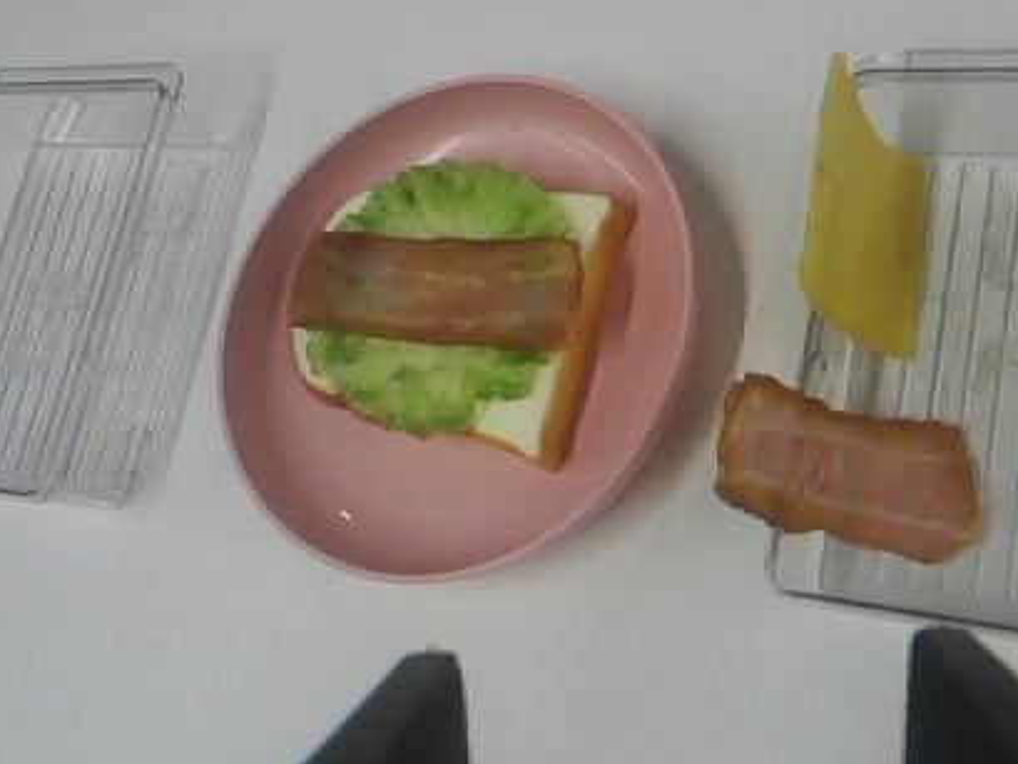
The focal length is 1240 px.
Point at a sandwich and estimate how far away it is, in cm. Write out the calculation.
Pixel: (446, 302)
Opposite edges: (303, 259), (593, 338)
Apparent size = sqrt((593 - 303)^2 + (338 - 259)^2) = 301 px
Physical size: about 12.5 cm
Depth = focal length * physical size / apparent size = 1240 * 12.5 / 301 = 51.5 cm
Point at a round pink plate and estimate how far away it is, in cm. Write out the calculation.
Pixel: (396, 506)
Opposite edges: (354, 565), (568, 88)
Apparent size = sqrt((568 - 354)^2 + (565 - 88)^2) = 523 px
Physical size: about 20.5 cm
Depth = focal length * physical size / apparent size = 1240 * 20.5 / 523 = 48.6 cm
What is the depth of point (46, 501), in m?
0.559
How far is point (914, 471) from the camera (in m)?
0.417
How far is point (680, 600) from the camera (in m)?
0.453
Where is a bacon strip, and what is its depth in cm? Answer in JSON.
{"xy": [877, 481], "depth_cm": 41.3}
